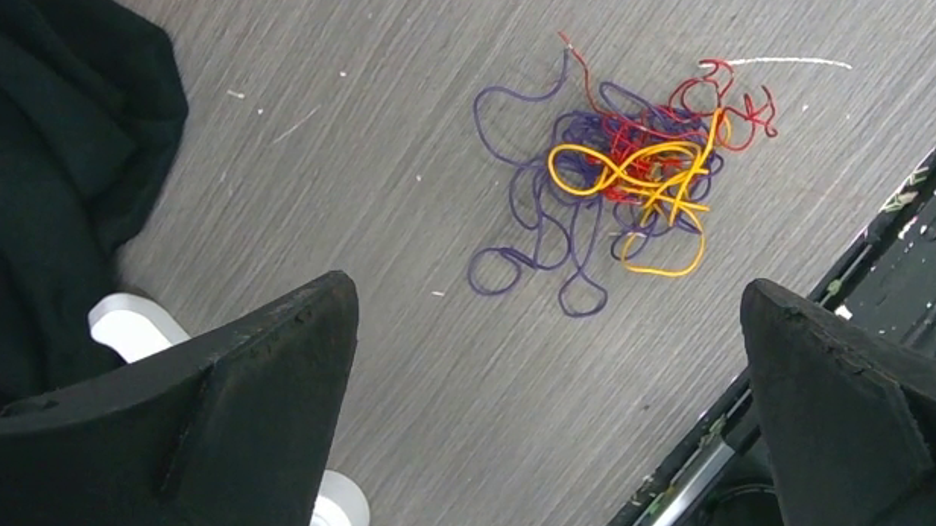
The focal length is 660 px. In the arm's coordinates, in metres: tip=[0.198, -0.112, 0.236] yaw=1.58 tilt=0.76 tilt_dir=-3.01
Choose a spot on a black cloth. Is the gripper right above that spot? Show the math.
Black cloth: pixel (49, 99)
Spot straight below the gripper: (597, 196)
Gap right in the picture ≈ -0.267 m
Gap up in the picture ≈ 0.050 m
Picture right, in the arm's axes = (cos(yaw), sin(yaw)) = (cos(1.58), sin(1.58)) = (-0.009, 1.000)
Picture up, in the arm's axes = (-sin(yaw), cos(yaw)) = (-1.000, -0.009)
Move = gap right * picture right + gap up * picture up = -0.267 * (-0.009, 1.000) + 0.050 * (-1.000, -0.009) = (-0.048, -0.267) m
Target = tip + move = (0.198, -0.112) + (-0.048, -0.267) = (0.150, -0.379) m
Distance to move = sqrt((-0.048)^2 + (-0.267)^2) = 0.271 m
Lined up (within 0.02 m)? 0.271 >= 0.02, so no
